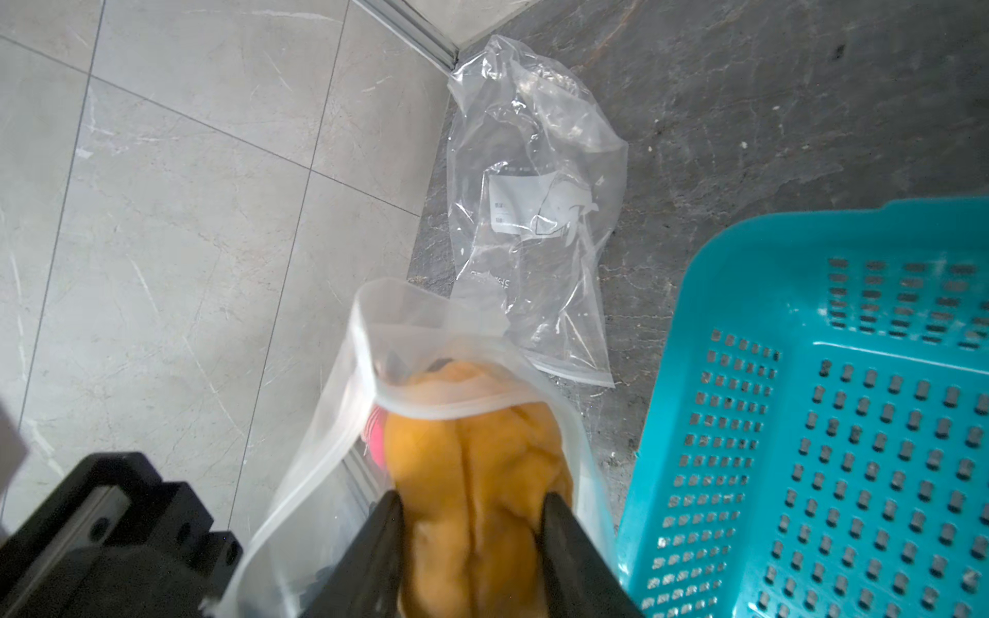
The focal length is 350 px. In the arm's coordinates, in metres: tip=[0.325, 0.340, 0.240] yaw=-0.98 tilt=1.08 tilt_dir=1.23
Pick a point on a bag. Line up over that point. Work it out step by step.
Bag: pixel (537, 155)
Going straight down, the gripper lands at: (660, 475)
Offset right in the picture ≈ -0.113 m
Offset up in the picture ≈ 0.290 m
Picture right, in the arm's axes = (cos(yaw), sin(yaw)) = (cos(-0.98), sin(-0.98)) = (0.557, -0.830)
Picture up, in the arm's axes = (-sin(yaw), cos(yaw)) = (0.830, 0.557)
Move = offset right × picture right + offset up × picture up = -0.113 × (0.557, -0.830) + 0.290 × (0.830, 0.557) = (0.178, 0.255) m
Goal = tip + move = (0.325, 0.340) + (0.178, 0.255) = (0.503, 0.595) m
Distance to move = √(0.178² + 0.255²) = 0.311 m
Already lined up (within 0.02 m)? 0.311 ≥ 0.02, so no
